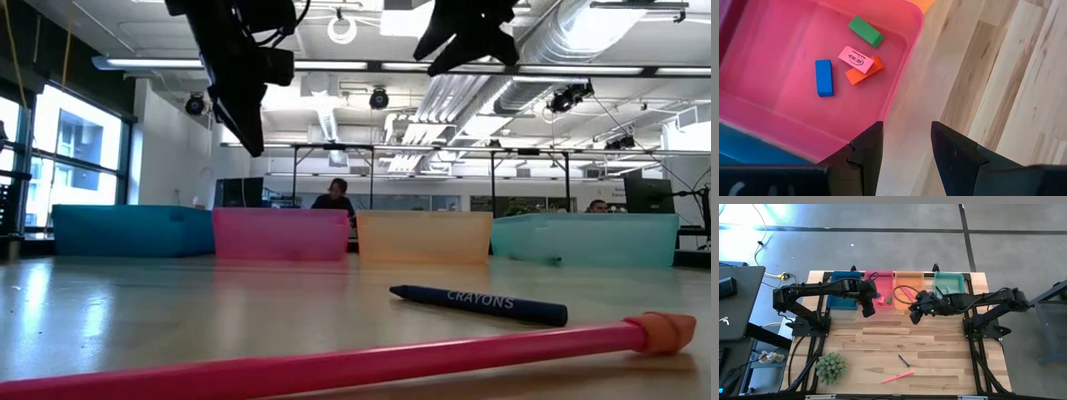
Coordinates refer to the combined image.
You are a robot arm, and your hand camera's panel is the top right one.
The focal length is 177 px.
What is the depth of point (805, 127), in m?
0.24
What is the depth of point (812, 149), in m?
0.24
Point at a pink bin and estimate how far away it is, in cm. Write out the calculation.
Pixel: (785, 115)
Endpoints: (735, 30), (893, 95)
Span in the image = √((893 - 735)² + (95 - 30)²) = 171 px
Physical span ≈ 24.1 cm
Distance = focal length × physical span / span in the image = 177 × 24.1 / 171 = 24.9 cm
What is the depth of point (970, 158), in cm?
6.4
